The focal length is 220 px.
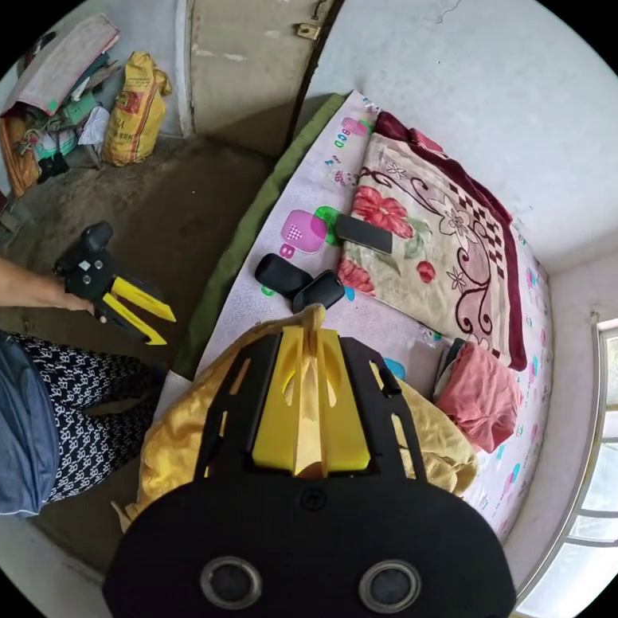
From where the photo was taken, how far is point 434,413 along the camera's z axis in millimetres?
552

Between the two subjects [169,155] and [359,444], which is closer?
[359,444]

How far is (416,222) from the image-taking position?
79.5 centimetres

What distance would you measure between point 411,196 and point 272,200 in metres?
0.59

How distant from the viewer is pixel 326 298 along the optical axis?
585mm

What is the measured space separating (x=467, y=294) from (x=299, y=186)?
786 mm

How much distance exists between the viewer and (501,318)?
0.88m

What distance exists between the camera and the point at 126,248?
3.914 feet

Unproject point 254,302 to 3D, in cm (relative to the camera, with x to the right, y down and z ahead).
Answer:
(-13.8, -1.8, 55.4)

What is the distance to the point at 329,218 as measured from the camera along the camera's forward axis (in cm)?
69.0

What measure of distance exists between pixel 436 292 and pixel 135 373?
1305 mm

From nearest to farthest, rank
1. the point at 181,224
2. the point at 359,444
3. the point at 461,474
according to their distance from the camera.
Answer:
the point at 359,444 < the point at 461,474 < the point at 181,224

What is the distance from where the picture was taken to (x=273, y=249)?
1.976 ft

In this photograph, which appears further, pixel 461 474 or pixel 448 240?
pixel 448 240

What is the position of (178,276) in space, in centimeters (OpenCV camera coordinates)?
(-82.7, -21.6, 127.5)

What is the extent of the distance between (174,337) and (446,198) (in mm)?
1686

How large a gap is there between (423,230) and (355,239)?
0.35 m

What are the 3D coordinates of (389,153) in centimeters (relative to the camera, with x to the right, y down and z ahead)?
(36.8, -72.6, 86.0)

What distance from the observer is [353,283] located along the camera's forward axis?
63.2 centimetres

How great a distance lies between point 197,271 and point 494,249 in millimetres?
1826

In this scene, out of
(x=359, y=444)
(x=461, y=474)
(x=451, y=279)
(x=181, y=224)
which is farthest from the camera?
(x=181, y=224)

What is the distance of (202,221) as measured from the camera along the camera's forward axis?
1.39m
